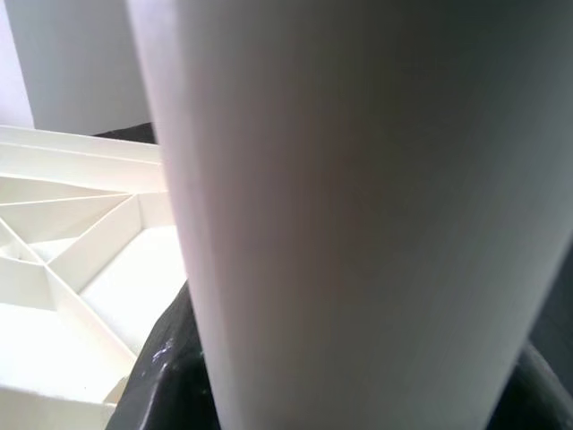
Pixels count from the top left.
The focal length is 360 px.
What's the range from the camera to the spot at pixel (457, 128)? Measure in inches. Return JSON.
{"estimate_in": 1.6}

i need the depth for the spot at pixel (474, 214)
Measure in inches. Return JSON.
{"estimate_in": 1.8}

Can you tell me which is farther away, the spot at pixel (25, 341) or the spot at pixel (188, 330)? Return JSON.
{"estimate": "spot at pixel (25, 341)"}

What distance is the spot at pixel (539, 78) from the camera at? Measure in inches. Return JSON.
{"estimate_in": 1.6}

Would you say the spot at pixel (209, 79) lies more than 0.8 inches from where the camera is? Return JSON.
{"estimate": true}

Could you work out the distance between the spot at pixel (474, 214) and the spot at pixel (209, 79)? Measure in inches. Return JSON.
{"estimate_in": 1.4}

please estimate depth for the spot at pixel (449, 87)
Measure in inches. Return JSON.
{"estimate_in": 1.6}

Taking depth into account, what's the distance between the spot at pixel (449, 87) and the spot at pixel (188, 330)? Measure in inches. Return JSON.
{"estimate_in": 2.2}

